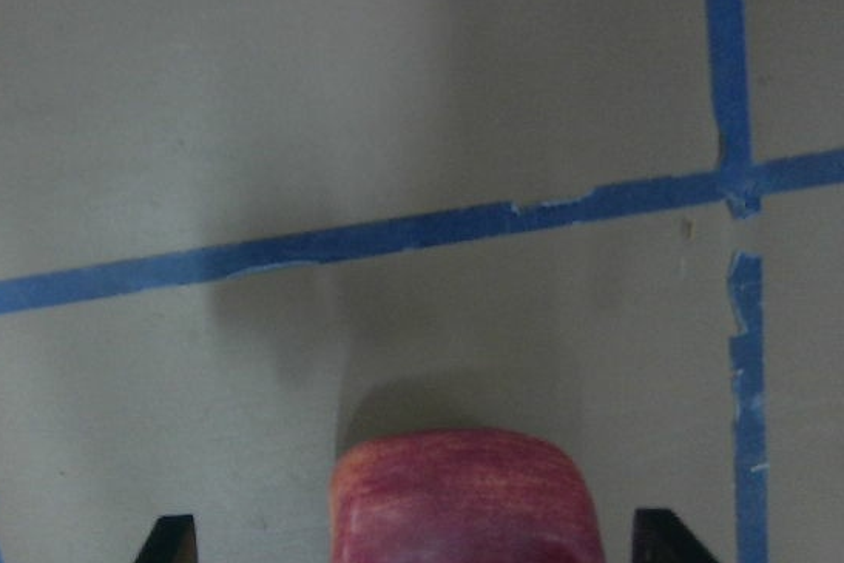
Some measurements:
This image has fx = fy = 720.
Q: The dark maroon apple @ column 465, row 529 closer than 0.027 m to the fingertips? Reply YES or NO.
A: YES
